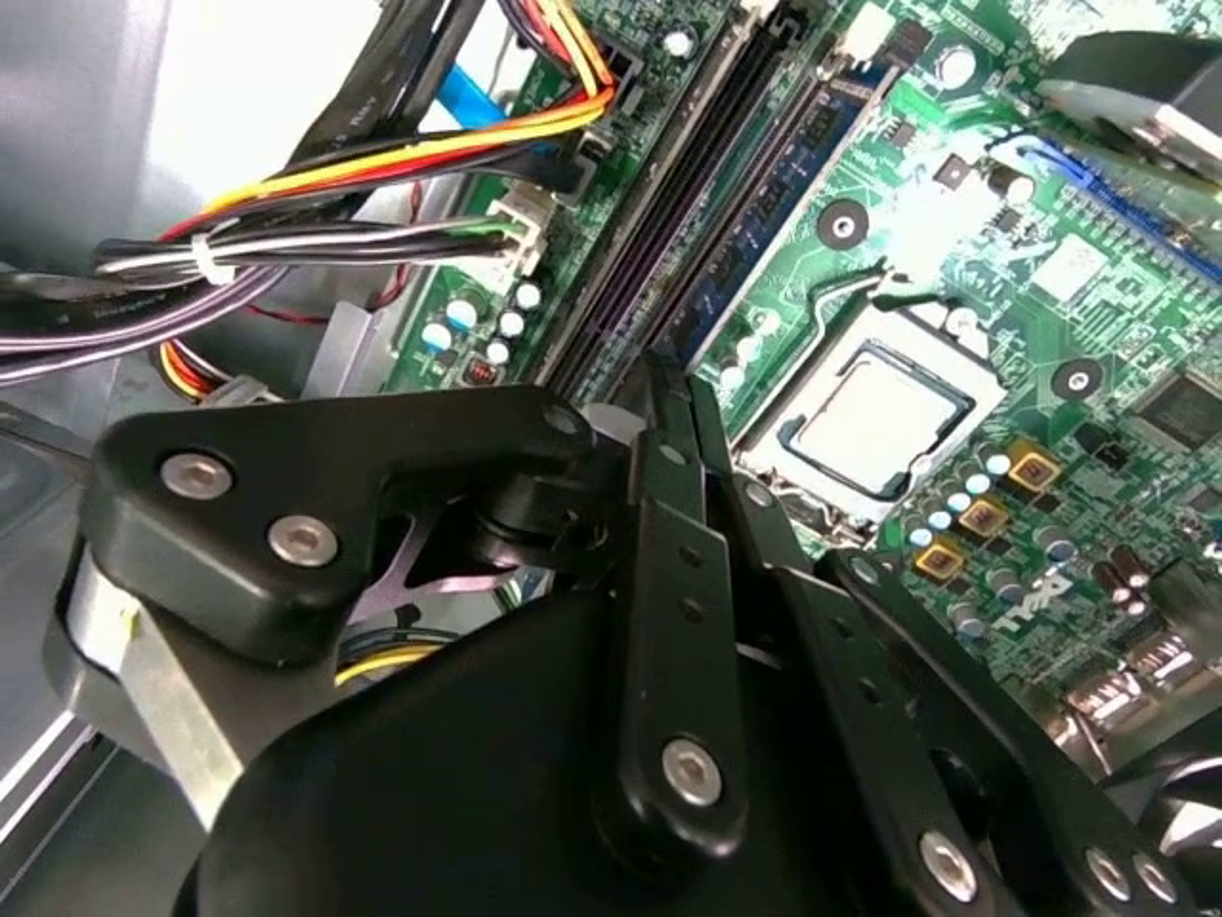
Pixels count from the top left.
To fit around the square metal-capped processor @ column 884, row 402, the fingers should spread 5.4 cm.
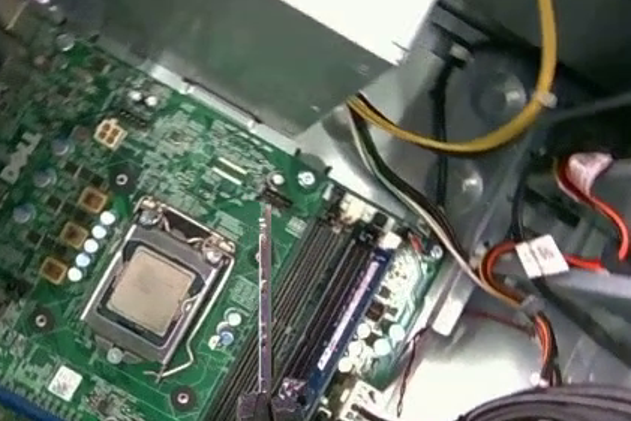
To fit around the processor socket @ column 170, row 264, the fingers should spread 4.9 cm.
